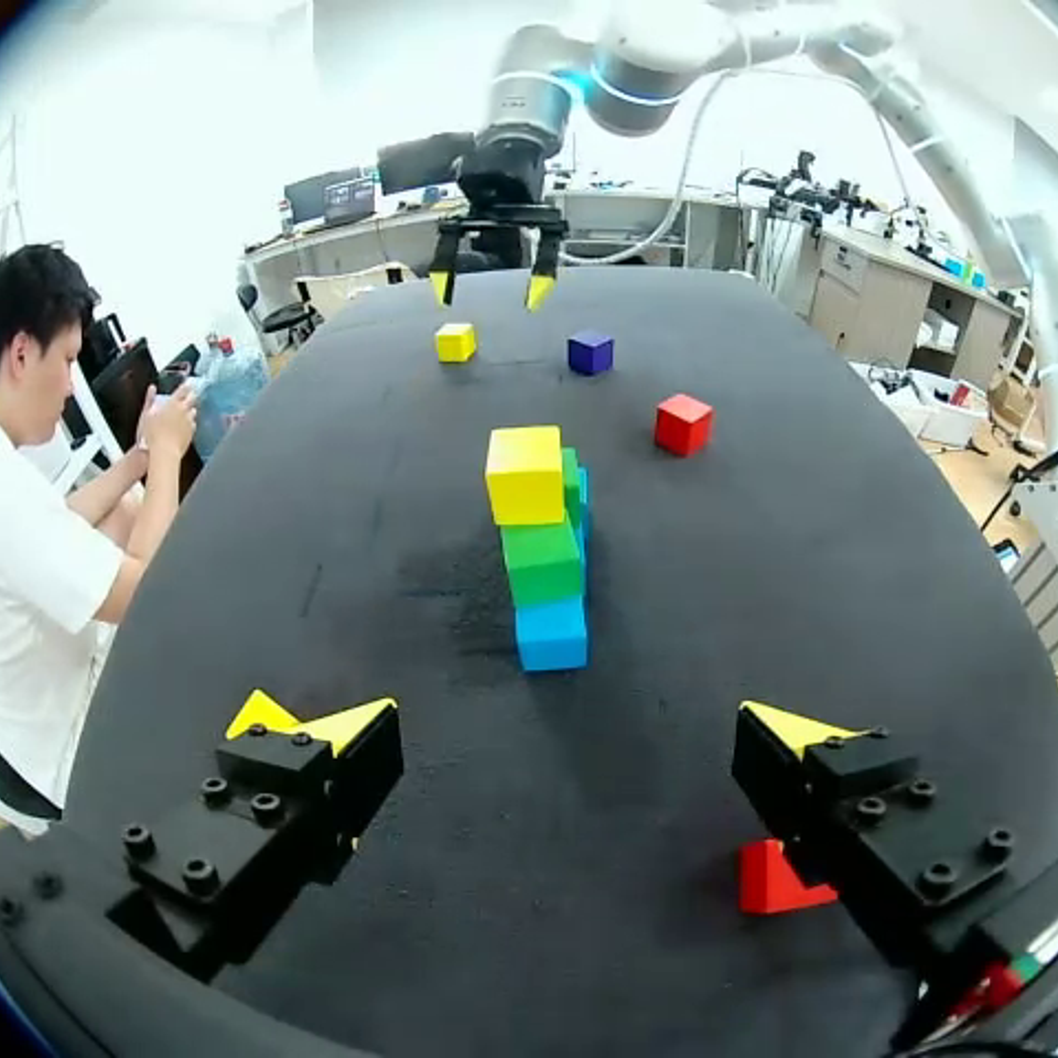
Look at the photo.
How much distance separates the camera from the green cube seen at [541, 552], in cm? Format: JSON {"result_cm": 19.4}
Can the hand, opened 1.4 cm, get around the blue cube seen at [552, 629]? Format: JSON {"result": false}
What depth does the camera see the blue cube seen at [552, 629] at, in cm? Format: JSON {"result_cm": 20.2}
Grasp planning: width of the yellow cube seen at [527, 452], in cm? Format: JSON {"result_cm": 3.1}
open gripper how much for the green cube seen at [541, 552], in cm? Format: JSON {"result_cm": 3.0}
